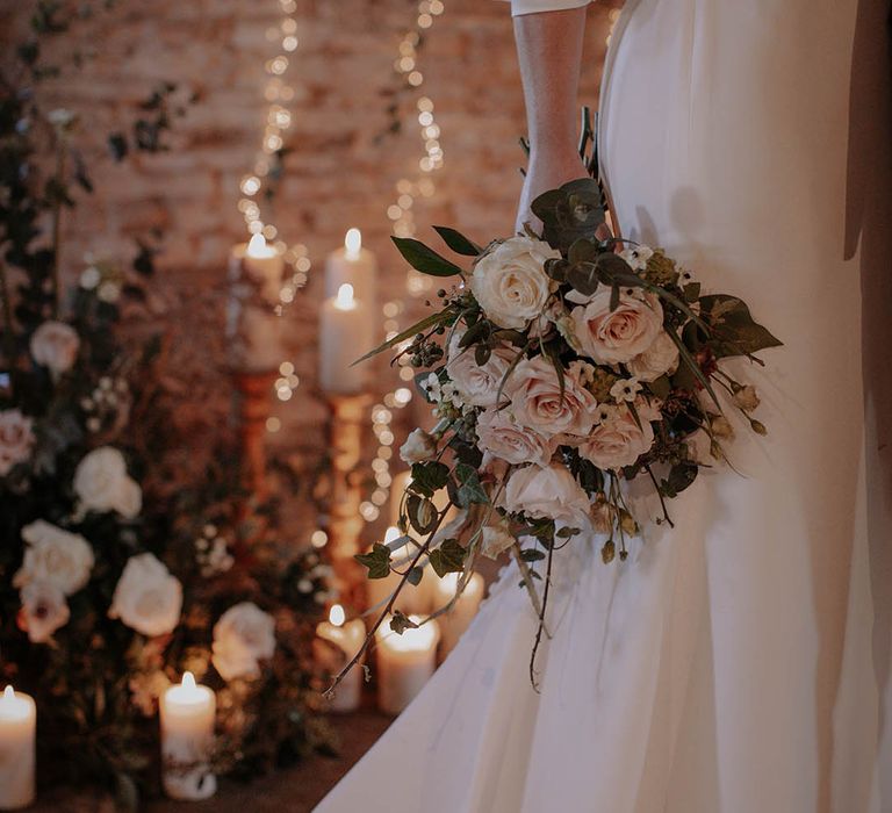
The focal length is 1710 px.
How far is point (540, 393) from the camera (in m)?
1.44
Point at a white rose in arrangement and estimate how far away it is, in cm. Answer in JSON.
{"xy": [617, 326], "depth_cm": 142.3}
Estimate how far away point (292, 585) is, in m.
2.47
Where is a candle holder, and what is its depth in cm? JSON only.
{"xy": [347, 494], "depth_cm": 280.8}
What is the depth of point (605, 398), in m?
1.45
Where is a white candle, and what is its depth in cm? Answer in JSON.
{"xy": [187, 740], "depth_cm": 222.4}
